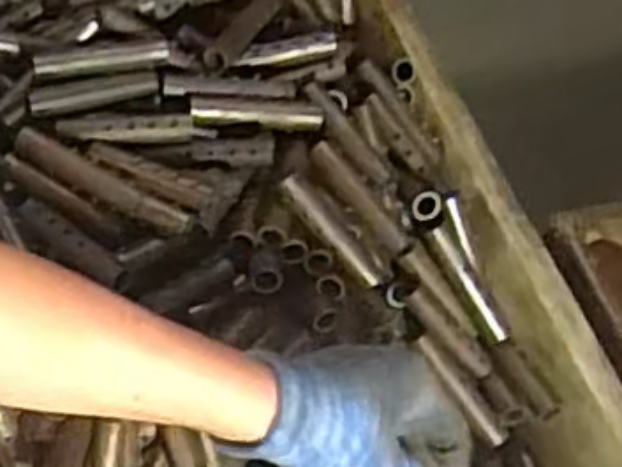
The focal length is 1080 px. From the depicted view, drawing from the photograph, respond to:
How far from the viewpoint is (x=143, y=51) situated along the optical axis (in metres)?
0.627

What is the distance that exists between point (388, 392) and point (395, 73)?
26.5cm

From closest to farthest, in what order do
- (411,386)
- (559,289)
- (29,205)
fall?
(411,386), (29,205), (559,289)

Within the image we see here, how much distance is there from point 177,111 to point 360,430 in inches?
8.99

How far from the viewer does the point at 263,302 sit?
1.996 ft

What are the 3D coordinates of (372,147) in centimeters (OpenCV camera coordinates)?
(3.4, -4.9, 64.8)

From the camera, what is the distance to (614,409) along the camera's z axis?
0.595m

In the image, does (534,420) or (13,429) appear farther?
(534,420)

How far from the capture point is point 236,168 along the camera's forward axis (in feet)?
2.002

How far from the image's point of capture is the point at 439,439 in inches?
21.62

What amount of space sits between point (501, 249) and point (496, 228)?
0.016 metres

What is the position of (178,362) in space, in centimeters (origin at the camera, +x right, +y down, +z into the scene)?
(-5.4, 5.3, 44.4)

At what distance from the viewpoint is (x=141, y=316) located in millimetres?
439

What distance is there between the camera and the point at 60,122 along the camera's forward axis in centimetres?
60.0

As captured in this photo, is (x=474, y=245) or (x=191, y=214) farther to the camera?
(x=474, y=245)

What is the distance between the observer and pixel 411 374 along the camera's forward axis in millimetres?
514

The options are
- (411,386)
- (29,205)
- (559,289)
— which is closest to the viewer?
(411,386)

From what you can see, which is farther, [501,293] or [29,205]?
[501,293]

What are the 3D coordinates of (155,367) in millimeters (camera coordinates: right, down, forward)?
(-63, 55, 439)

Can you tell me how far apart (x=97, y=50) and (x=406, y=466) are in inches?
11.40

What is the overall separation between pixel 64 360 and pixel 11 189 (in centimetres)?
19.8

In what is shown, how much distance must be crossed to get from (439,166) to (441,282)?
0.264 ft

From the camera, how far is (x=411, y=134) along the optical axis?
0.693 meters
